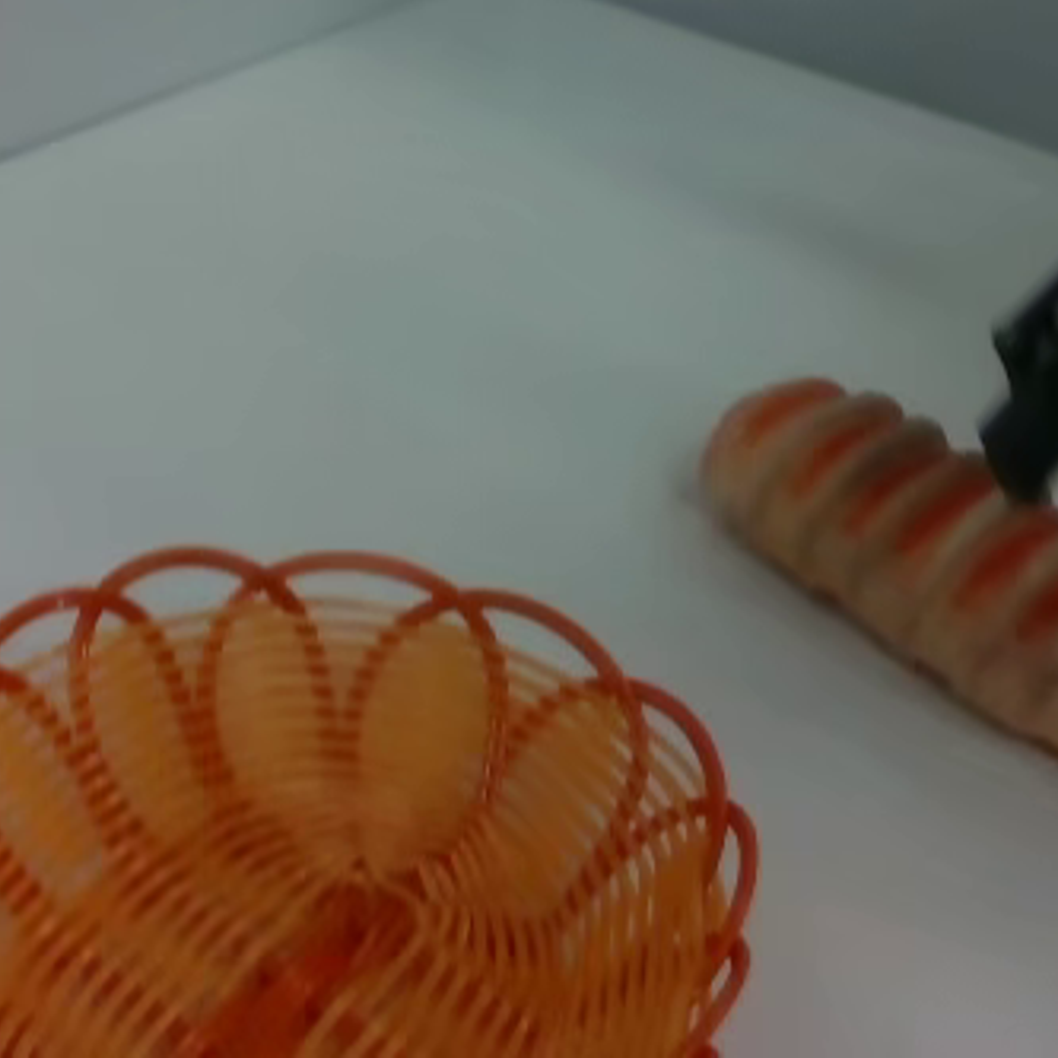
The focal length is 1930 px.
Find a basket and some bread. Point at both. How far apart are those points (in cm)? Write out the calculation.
Basket: at (262, 834), depth ≈ 34.0 cm
Bread: at (1005, 579), depth ≈ 42.1 cm
Difference in the image plane ≈ 16.3 cm
Depth difference = 42.1 - 34.0 = 8.1 cm
Distance = √(difference in the image plane² + depth difference²) = √(16.3² + 8.1²) = 18.2 cm
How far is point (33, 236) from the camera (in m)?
0.555
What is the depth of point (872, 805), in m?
0.401
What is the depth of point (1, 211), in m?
0.566
